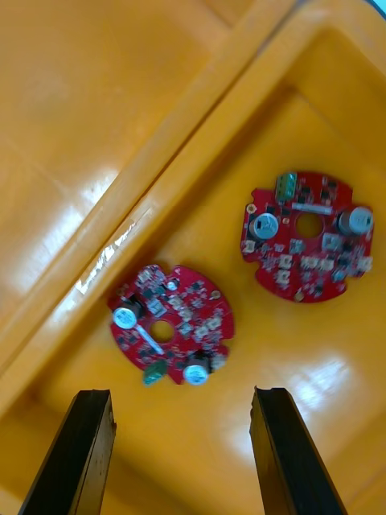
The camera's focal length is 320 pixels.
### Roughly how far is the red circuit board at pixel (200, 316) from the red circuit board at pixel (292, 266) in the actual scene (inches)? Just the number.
2.8

